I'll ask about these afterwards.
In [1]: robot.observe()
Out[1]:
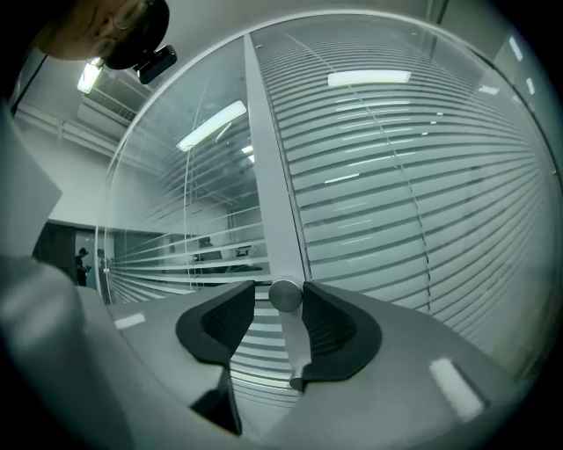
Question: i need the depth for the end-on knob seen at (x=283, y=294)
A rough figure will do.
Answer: 105 millimeters

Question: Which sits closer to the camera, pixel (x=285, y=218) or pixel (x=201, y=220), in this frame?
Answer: pixel (x=285, y=218)

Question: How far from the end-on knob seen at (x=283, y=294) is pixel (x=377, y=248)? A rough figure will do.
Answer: 105 millimeters

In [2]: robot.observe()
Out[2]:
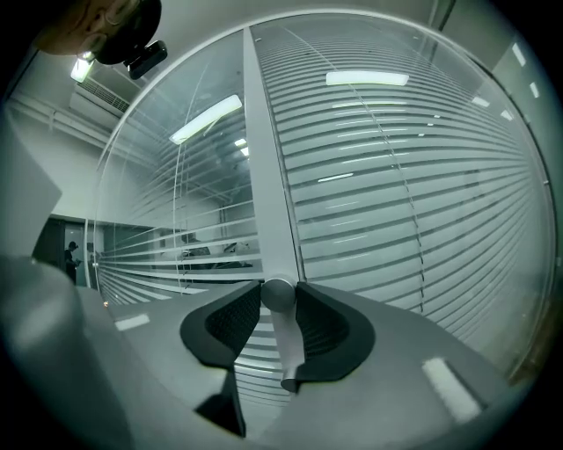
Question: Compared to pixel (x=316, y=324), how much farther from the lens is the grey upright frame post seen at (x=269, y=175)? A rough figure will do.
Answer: 54 millimeters

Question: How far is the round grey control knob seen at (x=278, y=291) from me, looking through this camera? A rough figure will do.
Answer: 110 millimeters

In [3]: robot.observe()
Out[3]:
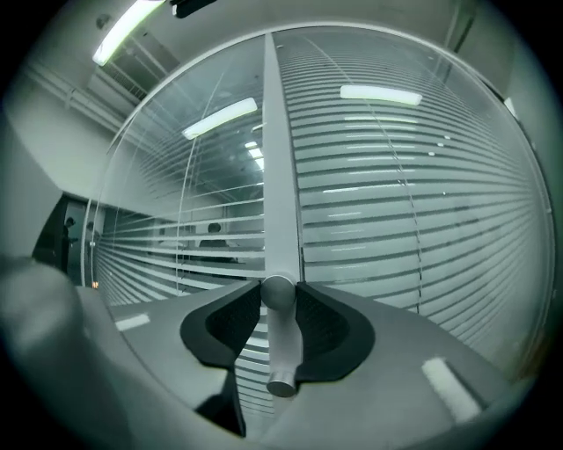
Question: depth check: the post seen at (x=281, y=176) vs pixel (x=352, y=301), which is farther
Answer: the post seen at (x=281, y=176)

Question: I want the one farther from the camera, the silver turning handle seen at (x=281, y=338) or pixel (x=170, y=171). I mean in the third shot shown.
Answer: pixel (x=170, y=171)

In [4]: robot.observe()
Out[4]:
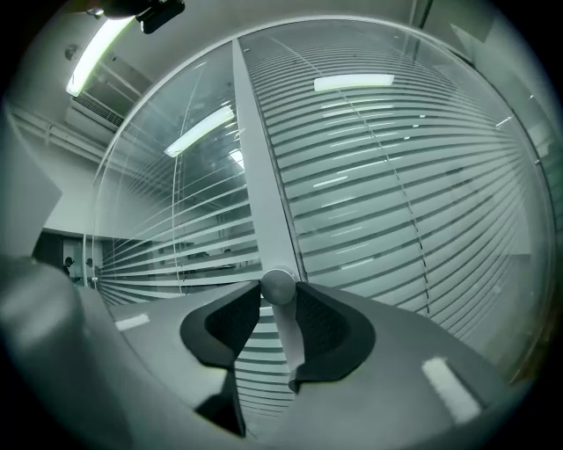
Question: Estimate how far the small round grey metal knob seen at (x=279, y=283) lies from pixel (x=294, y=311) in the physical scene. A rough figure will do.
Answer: 35 millimeters

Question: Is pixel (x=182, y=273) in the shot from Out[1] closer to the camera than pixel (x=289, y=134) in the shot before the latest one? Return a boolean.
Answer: false

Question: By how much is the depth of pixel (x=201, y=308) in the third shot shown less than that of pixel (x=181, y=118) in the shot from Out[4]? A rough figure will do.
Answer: 204 millimeters

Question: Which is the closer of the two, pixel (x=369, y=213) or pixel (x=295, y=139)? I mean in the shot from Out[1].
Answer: pixel (x=369, y=213)

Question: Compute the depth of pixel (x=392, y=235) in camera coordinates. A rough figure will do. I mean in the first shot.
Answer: 116 millimeters

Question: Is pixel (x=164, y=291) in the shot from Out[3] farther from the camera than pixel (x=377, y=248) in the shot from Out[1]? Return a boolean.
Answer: true

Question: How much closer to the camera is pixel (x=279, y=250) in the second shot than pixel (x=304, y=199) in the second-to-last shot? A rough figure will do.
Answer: 20 millimeters

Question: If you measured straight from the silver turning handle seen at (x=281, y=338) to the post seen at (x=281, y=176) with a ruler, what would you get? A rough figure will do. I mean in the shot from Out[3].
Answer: 167 millimeters

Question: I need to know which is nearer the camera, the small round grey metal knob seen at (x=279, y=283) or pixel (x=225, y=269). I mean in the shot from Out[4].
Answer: the small round grey metal knob seen at (x=279, y=283)

